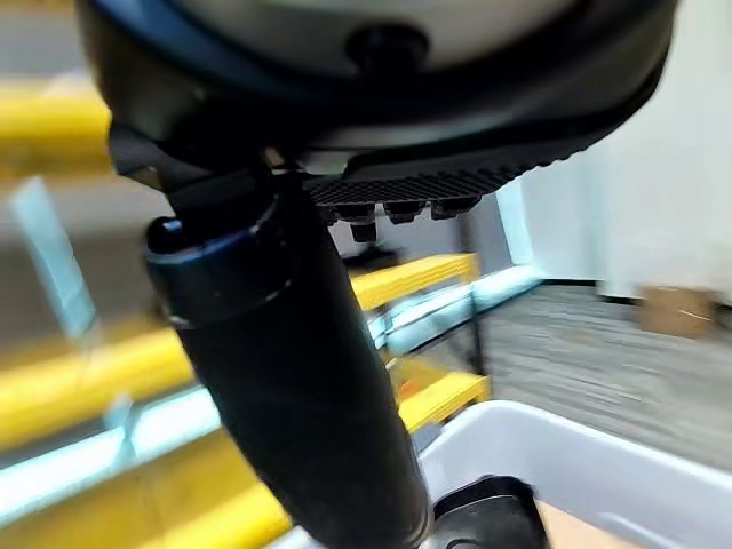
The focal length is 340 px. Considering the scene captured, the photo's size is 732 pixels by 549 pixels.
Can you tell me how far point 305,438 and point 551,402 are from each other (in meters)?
1.268

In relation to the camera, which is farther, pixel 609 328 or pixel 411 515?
pixel 609 328

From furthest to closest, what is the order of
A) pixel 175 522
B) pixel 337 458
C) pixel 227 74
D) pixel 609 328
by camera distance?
pixel 609 328 > pixel 175 522 > pixel 337 458 > pixel 227 74

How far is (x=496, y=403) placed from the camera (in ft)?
1.356

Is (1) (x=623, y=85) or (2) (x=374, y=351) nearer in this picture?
(1) (x=623, y=85)

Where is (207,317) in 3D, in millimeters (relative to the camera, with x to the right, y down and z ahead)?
(-28, 5, 60)

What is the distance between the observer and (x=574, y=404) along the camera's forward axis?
3.576 feet

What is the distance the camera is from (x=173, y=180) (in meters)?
0.059

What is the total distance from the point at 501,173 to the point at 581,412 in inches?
48.60

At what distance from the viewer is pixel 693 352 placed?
122.0cm

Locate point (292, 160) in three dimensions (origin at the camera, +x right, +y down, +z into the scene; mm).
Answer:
(-13, -21, 59)

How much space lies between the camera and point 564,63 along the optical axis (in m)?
0.047

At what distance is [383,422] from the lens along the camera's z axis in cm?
7.9

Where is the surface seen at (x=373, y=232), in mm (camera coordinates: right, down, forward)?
(3, -24, 154)

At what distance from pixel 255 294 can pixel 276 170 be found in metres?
0.022

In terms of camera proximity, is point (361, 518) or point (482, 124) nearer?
point (482, 124)

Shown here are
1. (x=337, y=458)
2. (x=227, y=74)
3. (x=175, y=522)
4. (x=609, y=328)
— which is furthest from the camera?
(x=609, y=328)

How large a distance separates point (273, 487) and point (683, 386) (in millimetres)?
1436

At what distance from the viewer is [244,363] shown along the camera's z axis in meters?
0.065

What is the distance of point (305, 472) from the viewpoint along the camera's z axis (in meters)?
0.077

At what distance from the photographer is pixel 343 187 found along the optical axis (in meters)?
0.072

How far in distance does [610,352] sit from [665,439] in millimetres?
491

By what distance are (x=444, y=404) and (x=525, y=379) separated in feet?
1.771
